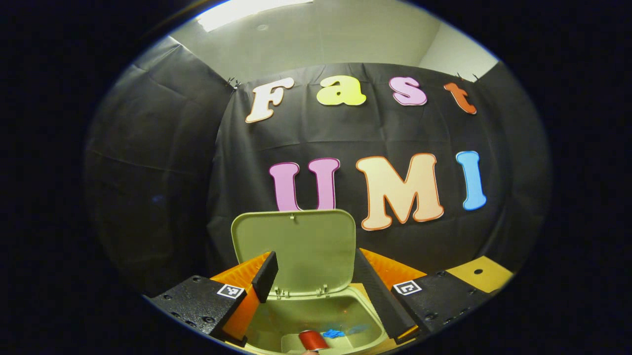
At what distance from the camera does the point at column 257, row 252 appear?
Roughly 20.8 cm.

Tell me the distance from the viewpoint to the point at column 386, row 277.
The point at column 386, row 277 sits about 8.0 cm away.

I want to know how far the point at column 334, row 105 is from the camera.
Roughly 62.1 cm.

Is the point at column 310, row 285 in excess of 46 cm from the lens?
no

